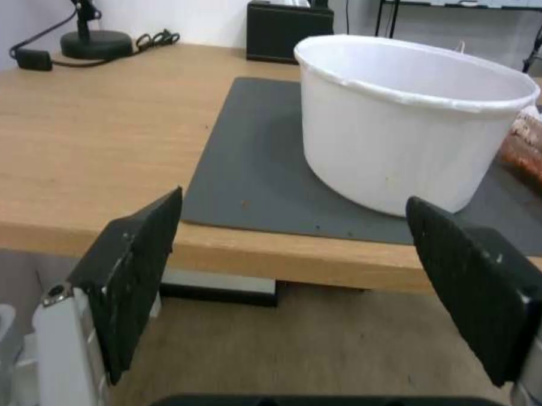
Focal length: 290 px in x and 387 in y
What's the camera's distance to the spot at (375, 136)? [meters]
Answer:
0.24 m.
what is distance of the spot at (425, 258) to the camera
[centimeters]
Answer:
That's 11 cm.
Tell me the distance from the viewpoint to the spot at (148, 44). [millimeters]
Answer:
Looks like 715 mm.
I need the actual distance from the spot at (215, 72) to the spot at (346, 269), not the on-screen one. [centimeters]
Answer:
Roughly 48 cm.
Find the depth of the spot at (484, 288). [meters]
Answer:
Approximately 0.08 m.
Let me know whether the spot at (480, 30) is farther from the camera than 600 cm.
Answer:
no
